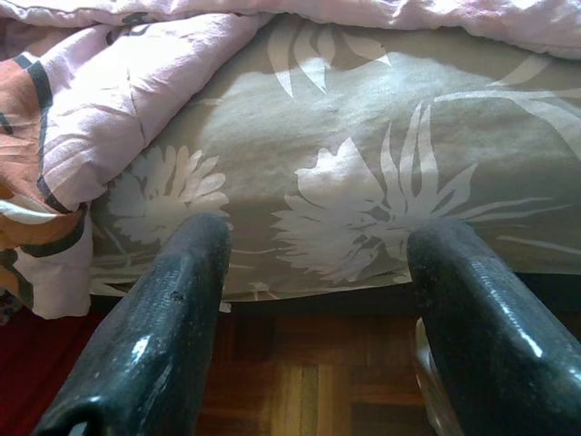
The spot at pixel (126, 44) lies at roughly 0.259 metres from the camera.
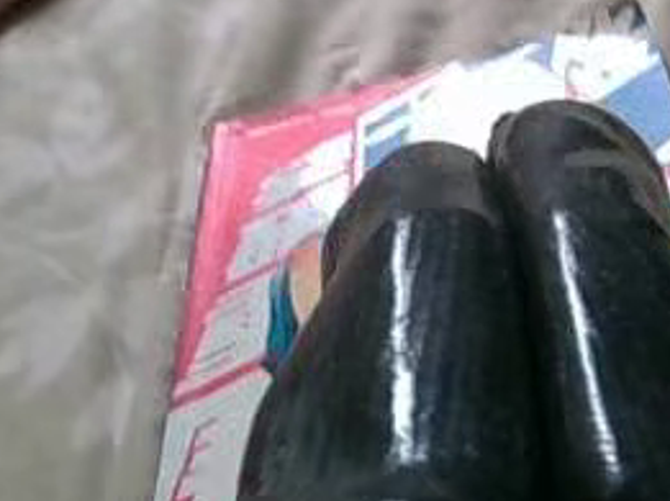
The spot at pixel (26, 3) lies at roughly 0.475 metres from the camera.
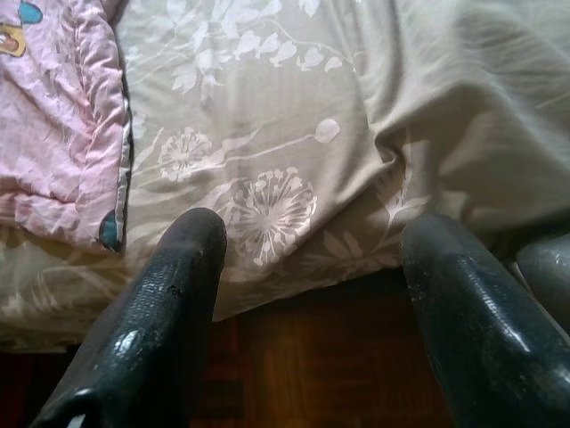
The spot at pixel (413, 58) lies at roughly 0.277 metres from the camera.
